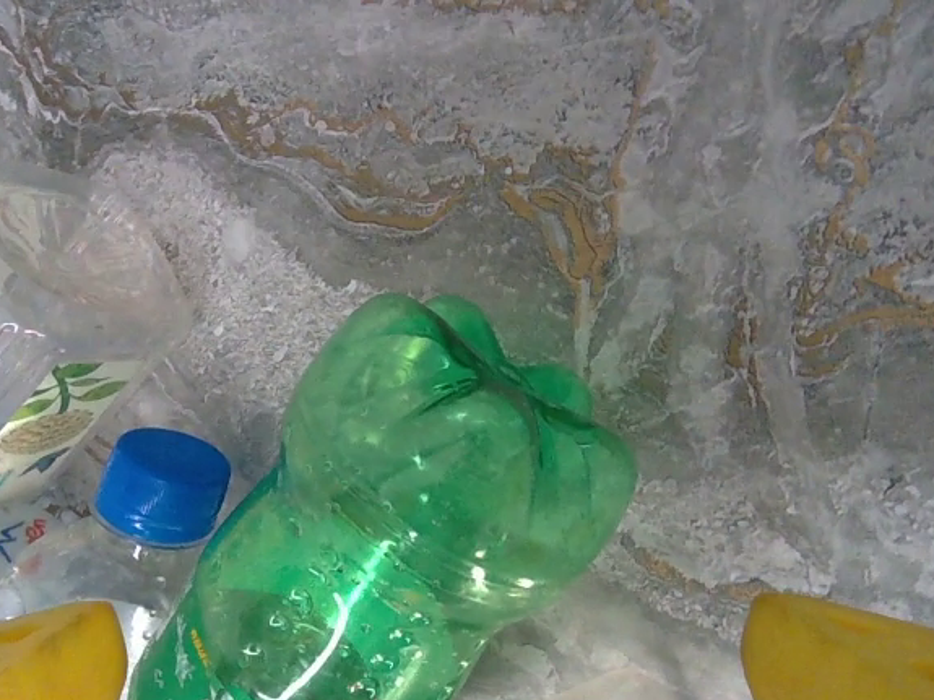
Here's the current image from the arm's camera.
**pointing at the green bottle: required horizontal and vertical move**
Getting the TCP in line with the green bottle takes 6 mm to the left and 5 mm up.

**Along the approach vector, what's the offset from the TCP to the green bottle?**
Moving straight along its axis, the tool tip reaches the level of the green bottle after 12 mm.

